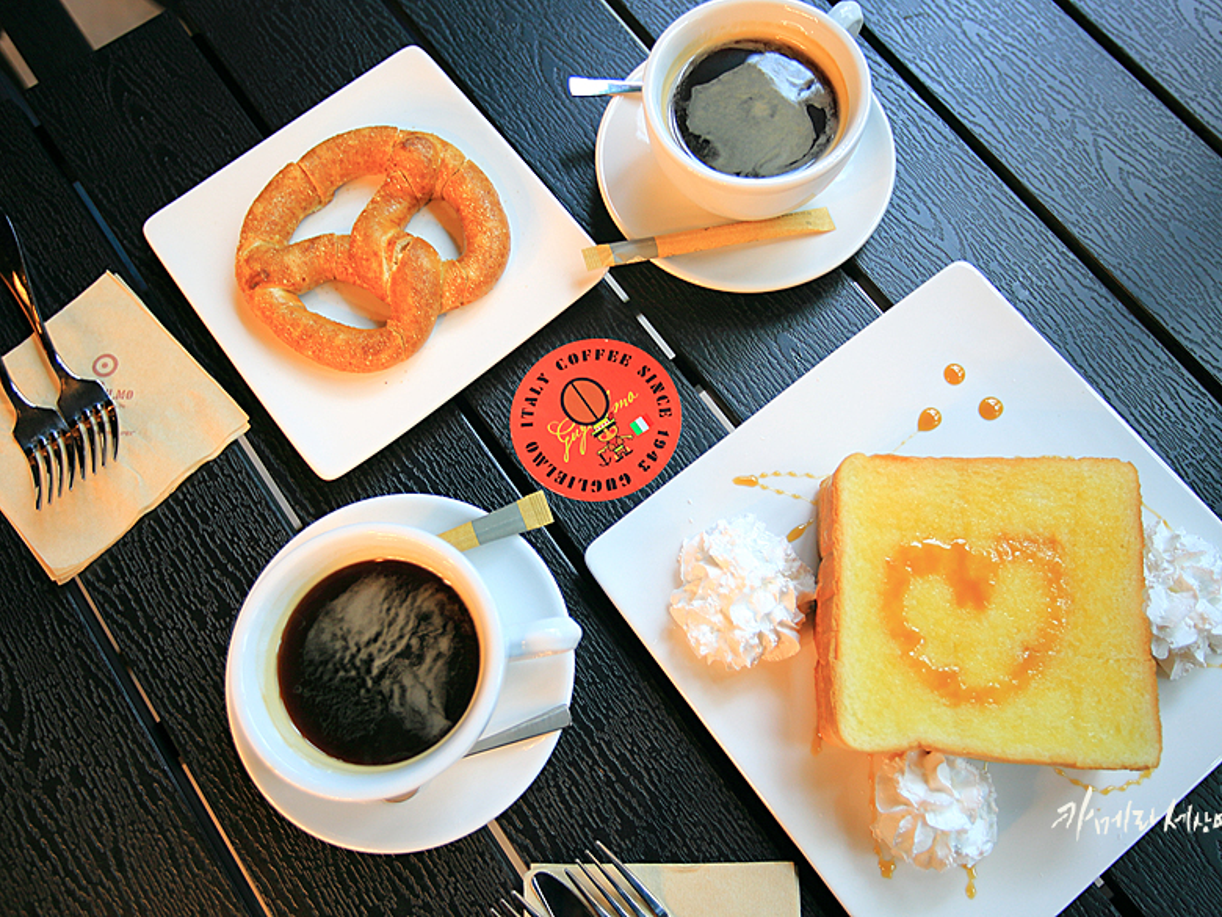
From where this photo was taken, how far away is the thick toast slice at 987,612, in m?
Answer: Approx. 0.397 metres
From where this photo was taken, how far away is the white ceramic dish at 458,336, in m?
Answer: Approx. 0.450 metres
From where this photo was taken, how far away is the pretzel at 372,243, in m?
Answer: Approx. 0.438 metres
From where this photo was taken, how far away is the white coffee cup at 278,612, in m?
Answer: Approx. 0.362 metres
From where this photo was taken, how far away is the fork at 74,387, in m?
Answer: Approx. 0.451 metres
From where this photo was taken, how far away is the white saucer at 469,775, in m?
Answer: Approx. 0.399 metres
